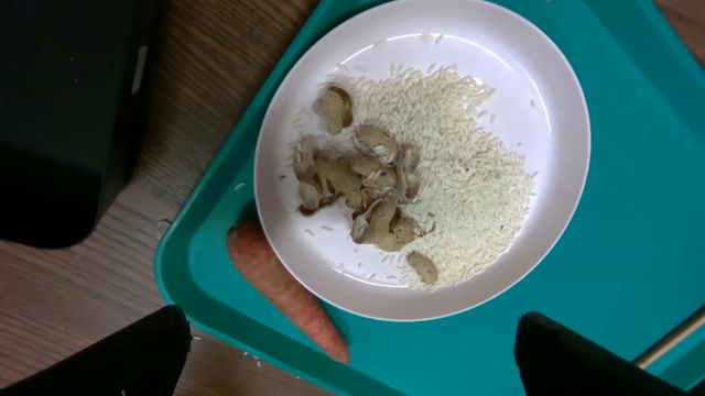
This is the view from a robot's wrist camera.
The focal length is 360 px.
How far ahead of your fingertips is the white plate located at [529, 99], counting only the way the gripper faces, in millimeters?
Around 134 mm to go.
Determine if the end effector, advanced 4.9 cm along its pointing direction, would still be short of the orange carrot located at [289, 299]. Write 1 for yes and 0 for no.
1
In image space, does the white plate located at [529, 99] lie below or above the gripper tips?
In the 2D image, the white plate located at [529, 99] is above the gripper tips.
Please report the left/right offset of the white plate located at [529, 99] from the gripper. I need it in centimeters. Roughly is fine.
Roughly 10 cm to the right for the white plate located at [529, 99].
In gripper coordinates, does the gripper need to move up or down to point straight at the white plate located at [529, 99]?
For pointing at the white plate located at [529, 99], the required vertical shift in the tool frame is up.
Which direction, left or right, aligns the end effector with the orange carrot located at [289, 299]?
left
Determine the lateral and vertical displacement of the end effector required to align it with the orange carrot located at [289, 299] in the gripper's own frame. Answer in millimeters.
To line the gripper up with the orange carrot located at [289, 299] in its own frame, it should move 38 mm to the left and 75 mm down.
